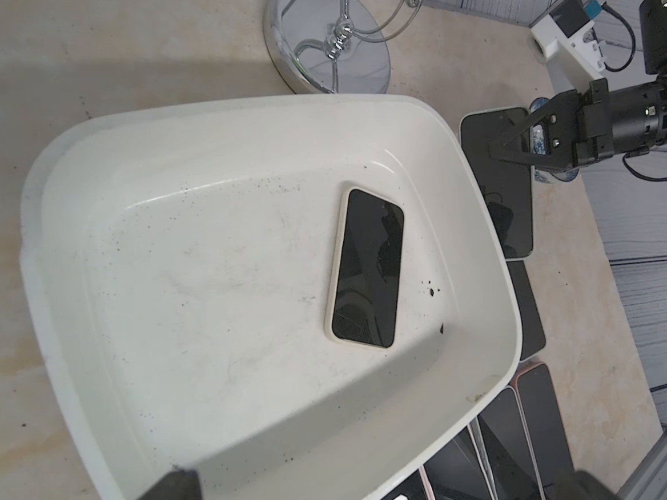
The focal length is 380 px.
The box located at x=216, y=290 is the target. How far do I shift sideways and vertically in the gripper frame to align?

0.12 m left, 0.07 m down

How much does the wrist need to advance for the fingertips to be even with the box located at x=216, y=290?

0.20 m

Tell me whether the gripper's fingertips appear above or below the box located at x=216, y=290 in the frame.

below

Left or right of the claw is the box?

left

